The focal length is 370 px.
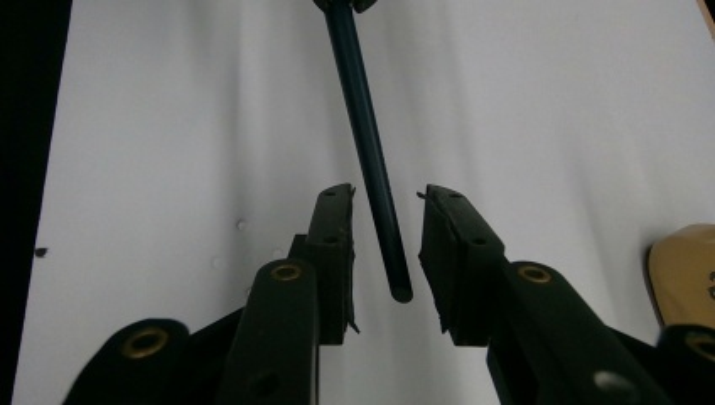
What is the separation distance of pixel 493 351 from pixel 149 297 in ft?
0.31

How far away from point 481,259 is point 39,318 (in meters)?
0.11

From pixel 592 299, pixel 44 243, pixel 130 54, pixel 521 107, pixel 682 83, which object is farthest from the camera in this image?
pixel 682 83

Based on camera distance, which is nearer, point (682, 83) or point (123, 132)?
point (123, 132)

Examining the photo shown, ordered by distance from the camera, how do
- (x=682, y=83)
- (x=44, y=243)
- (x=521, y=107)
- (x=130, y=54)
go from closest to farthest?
1. (x=44, y=243)
2. (x=130, y=54)
3. (x=521, y=107)
4. (x=682, y=83)

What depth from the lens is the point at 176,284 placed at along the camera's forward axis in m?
0.11

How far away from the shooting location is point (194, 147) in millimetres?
125

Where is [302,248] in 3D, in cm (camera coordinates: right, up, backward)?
(-1.1, -1.0, -7.7)

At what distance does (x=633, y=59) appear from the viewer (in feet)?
0.92

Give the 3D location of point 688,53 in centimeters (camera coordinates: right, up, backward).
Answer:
(29.7, 13.3, -32.6)

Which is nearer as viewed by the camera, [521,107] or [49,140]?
[49,140]

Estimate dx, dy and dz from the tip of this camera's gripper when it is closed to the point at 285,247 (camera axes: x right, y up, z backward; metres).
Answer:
(-0.034, -0.009, -0.015)

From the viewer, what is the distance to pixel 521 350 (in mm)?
64

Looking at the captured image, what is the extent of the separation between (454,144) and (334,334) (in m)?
0.12

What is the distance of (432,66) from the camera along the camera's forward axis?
0.608 ft

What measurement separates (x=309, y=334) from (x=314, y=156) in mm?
96

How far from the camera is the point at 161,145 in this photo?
0.12m

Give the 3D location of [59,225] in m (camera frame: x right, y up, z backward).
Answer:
(-0.085, -0.007, -0.103)

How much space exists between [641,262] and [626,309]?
1.38 inches

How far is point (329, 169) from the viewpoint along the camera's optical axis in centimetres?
14.4

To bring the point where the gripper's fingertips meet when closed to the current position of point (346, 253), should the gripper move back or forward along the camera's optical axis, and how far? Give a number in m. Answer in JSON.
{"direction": "back", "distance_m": 0.036}

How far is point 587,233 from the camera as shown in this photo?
0.635 feet

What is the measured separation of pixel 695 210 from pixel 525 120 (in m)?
0.15

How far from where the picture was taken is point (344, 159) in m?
0.15

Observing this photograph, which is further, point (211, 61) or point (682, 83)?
point (682, 83)

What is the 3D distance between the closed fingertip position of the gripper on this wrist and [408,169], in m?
0.05

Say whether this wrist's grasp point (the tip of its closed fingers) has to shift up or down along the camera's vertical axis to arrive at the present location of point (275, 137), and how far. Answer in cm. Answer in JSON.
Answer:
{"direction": "up", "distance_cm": 3.1}
